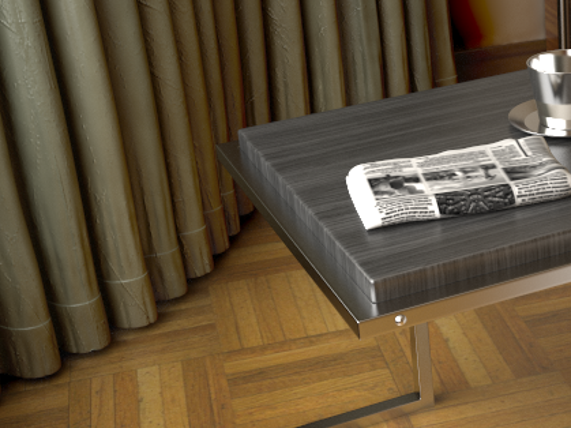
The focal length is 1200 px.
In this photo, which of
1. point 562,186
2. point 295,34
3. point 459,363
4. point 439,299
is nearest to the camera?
point 439,299

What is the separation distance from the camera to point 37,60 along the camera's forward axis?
1.93 meters

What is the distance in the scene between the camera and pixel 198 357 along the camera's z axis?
211 centimetres

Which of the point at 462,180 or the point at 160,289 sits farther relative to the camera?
the point at 160,289

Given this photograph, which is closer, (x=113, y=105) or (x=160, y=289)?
(x=113, y=105)

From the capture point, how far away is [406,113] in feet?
5.22

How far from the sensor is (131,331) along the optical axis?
7.29ft

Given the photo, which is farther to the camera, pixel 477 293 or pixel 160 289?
pixel 160 289

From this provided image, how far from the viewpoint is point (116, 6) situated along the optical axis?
2.06 meters

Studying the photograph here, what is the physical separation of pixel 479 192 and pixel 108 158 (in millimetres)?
941

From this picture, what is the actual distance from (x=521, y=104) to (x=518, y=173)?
0.84 ft

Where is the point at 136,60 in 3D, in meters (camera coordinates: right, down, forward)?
(-0.25, -0.27, 2.10)

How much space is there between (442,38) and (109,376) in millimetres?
1290

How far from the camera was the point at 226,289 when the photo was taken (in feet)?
7.64

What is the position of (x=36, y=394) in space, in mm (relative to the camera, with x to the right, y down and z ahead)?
(-411, 299, 2067)

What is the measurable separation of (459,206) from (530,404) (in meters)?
0.68

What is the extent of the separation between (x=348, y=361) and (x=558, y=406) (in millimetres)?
374

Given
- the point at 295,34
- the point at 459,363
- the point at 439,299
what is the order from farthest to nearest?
the point at 295,34, the point at 459,363, the point at 439,299

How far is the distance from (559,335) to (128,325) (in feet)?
2.50

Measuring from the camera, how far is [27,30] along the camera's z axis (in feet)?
6.28

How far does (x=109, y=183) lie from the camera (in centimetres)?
209

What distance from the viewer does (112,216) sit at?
2.11m

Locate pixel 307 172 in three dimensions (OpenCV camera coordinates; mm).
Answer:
(27, -50, 1443)
